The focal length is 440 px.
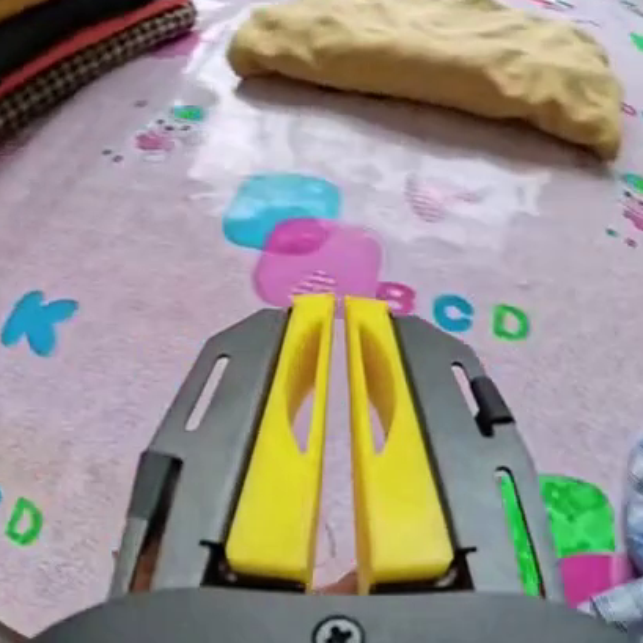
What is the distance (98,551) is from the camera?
1.180 ft

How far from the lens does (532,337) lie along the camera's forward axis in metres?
0.47

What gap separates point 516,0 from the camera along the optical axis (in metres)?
1.01

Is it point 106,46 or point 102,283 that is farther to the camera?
point 106,46

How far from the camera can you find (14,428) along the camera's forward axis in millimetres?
423

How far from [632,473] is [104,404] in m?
0.56

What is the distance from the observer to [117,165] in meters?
0.64

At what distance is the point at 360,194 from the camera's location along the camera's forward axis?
59.2cm

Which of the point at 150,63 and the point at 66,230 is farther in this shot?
the point at 150,63

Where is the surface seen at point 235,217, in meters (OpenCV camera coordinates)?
(-0.118, -0.139, 0.575)

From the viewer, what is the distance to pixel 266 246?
0.55m

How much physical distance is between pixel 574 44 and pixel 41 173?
103.8 centimetres

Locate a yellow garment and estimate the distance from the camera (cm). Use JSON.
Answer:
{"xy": [436, 54], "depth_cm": 61.6}

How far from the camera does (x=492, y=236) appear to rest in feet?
1.79

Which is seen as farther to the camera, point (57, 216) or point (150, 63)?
point (150, 63)

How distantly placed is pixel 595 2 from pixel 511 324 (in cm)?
143.6

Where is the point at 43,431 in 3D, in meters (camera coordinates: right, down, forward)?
(-0.306, 0.125, 0.423)

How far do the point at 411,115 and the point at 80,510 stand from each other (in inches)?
28.86
